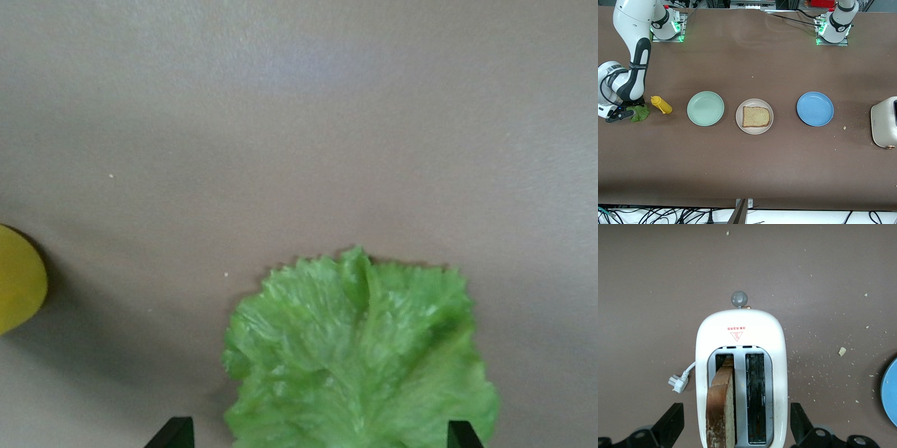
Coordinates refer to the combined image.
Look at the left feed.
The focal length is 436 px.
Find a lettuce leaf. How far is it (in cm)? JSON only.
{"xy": [356, 382], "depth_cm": 18.8}
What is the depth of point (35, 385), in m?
0.199
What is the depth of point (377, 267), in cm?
18.4
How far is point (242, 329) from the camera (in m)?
0.188
